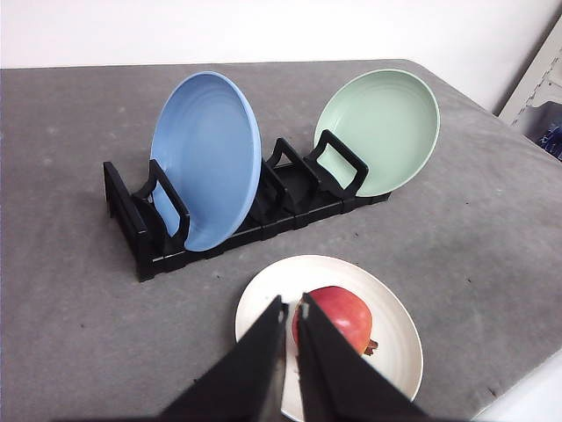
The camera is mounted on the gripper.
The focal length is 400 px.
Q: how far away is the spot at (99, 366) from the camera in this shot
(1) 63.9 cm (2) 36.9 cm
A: 2
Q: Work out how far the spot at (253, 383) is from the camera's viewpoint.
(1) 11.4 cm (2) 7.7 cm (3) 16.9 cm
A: 2
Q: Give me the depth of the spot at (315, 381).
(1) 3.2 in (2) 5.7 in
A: 1
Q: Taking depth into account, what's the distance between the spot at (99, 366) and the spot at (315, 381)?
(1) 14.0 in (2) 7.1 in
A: 1
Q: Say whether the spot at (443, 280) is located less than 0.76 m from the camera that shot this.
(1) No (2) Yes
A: 2
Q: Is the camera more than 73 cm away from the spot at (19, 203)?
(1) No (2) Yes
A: 1
